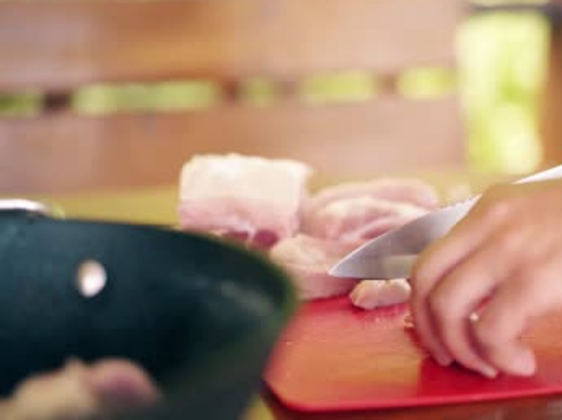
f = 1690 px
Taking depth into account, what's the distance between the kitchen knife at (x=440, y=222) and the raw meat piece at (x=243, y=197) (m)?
~0.18 m.
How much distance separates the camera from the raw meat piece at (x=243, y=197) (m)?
~1.14 m.
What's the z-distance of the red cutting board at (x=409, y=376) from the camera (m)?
~0.93 m.
